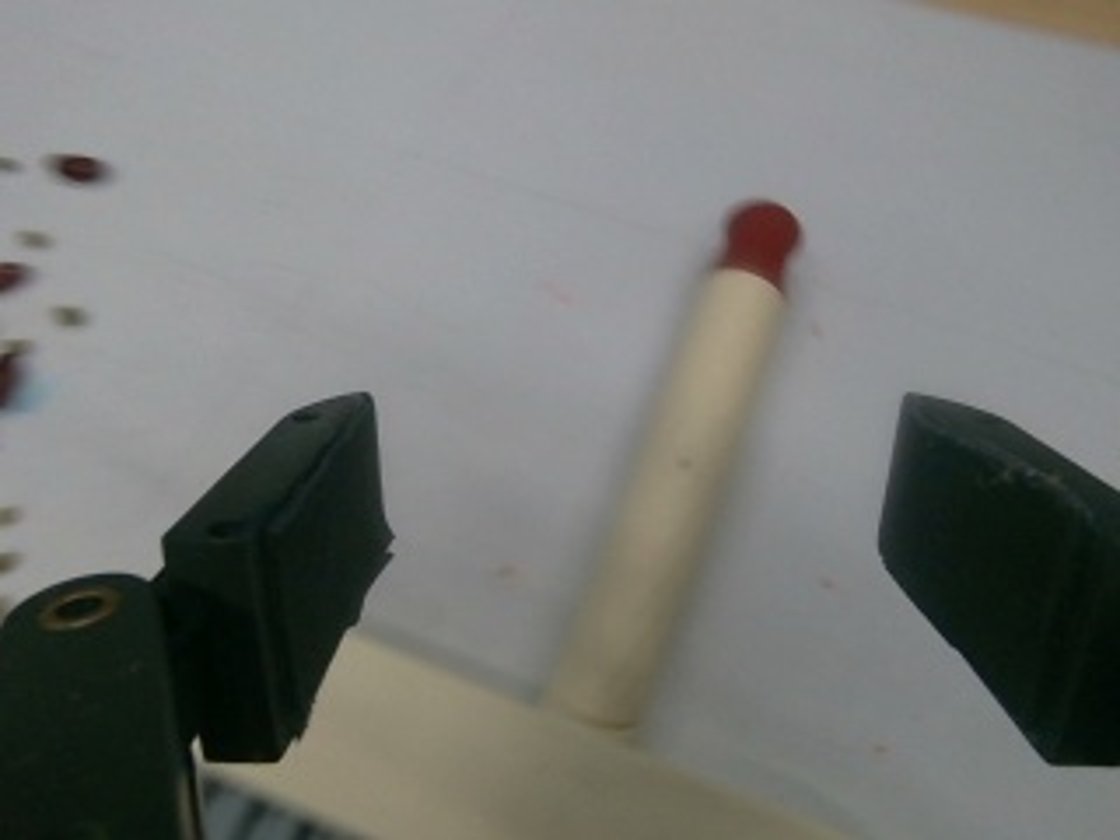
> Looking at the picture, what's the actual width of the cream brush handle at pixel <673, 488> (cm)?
The real-world width of the cream brush handle at pixel <673, 488> is close to 2.2 cm.
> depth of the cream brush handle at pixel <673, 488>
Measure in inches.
Seen from the camera, the cream brush handle at pixel <673, 488> lies at a depth of 7.3 in.
